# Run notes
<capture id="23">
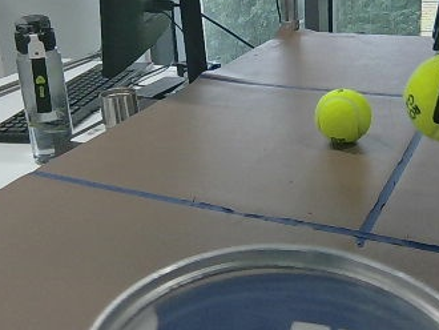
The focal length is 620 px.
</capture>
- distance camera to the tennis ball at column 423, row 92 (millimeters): 439
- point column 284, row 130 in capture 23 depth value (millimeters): 811
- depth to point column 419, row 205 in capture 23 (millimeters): 599
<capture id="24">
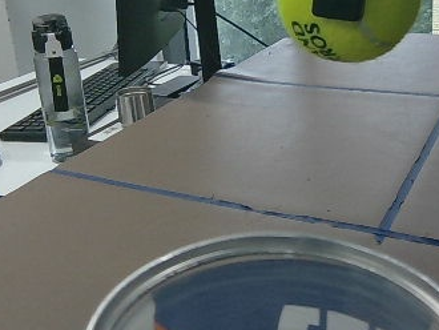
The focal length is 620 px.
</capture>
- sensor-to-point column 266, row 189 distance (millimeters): 657
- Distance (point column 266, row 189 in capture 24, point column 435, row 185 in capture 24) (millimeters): 174
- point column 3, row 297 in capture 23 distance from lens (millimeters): 515
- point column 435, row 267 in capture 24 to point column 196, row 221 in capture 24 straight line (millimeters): 224
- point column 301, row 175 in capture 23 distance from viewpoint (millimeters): 683
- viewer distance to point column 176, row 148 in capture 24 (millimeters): 785
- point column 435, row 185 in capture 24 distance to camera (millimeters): 633
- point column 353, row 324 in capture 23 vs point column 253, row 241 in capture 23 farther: point column 253, row 241 in capture 23
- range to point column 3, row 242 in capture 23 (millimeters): 597
